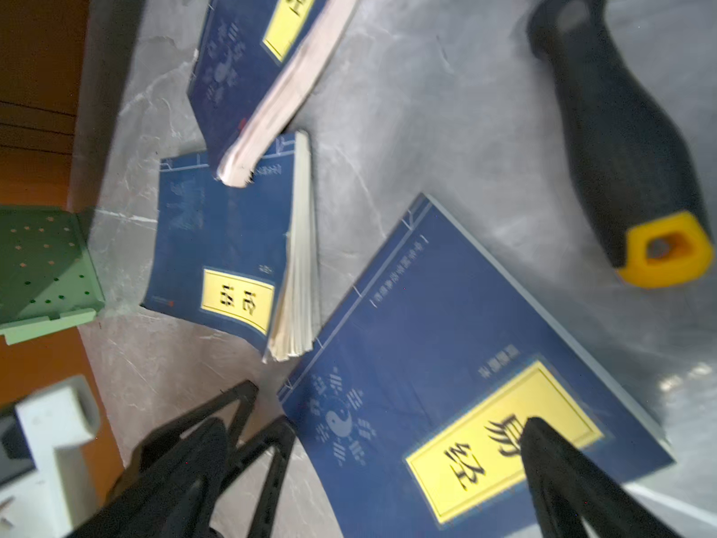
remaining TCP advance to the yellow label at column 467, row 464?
About 26 millimetres.
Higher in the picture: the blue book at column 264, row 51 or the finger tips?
The blue book at column 264, row 51.
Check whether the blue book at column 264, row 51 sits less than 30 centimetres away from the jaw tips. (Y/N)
Y.
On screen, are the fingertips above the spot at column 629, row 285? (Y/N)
N.
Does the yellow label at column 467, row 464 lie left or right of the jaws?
Right.
